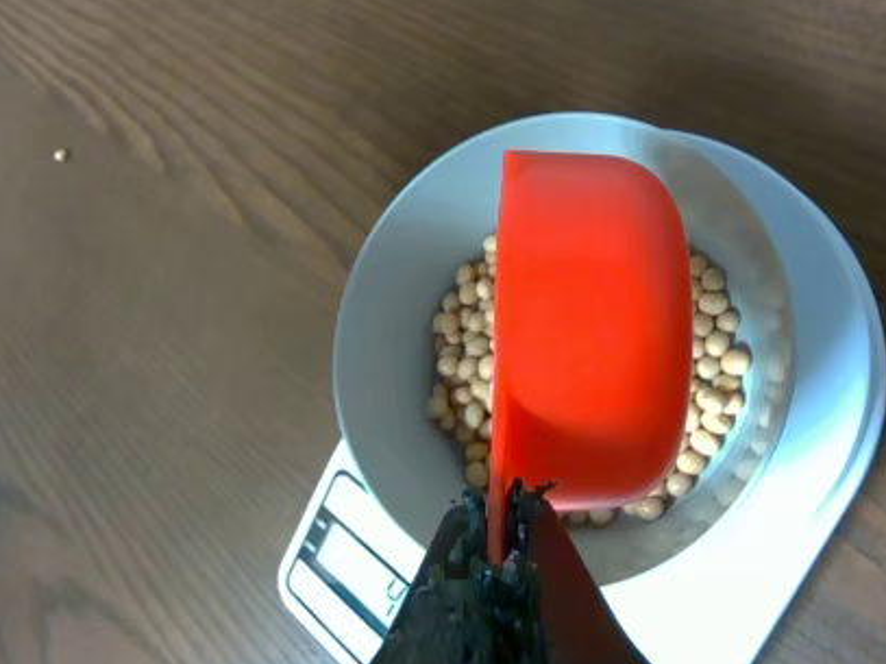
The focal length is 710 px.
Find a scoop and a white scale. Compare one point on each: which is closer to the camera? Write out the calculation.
Scoop: at (595, 303), depth ≈ 11.7 cm
White scale: at (351, 558), depth ≈ 25.8 cm
Depths: 11.7 < 25.8
Closer to the camera: scoop
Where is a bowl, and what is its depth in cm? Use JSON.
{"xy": [438, 220], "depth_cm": 21.0}
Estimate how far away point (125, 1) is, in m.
0.42
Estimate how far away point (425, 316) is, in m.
0.22
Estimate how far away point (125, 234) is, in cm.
37.9
